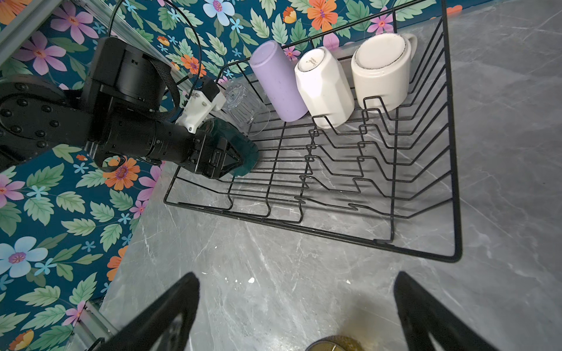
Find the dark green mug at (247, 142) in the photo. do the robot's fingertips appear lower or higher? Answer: lower
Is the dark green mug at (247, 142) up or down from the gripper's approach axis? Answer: down
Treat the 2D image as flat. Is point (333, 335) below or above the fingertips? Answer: below
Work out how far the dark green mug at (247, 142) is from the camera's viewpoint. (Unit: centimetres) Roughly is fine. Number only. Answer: 41
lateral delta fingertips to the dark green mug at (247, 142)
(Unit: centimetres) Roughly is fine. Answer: left by 9
